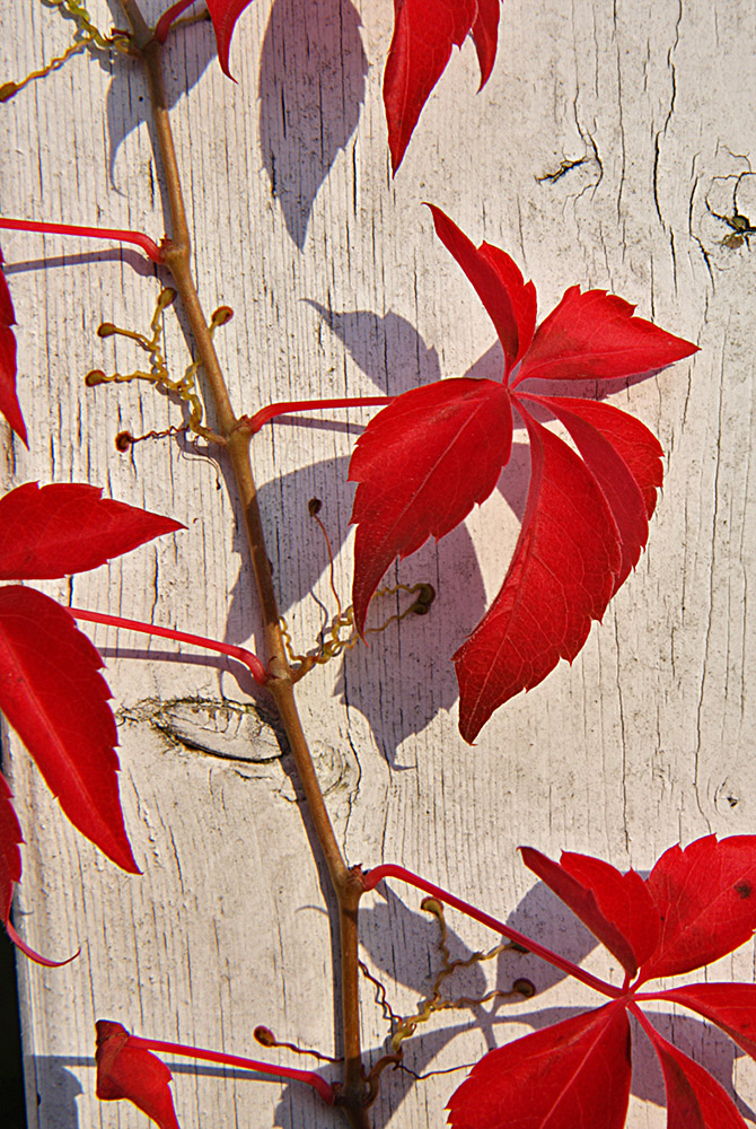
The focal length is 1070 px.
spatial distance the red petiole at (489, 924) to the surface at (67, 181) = 191mm
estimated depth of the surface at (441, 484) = 210mm
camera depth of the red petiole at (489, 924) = 223mm
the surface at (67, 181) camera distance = 249mm
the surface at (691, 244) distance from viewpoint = 253mm
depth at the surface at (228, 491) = 250mm
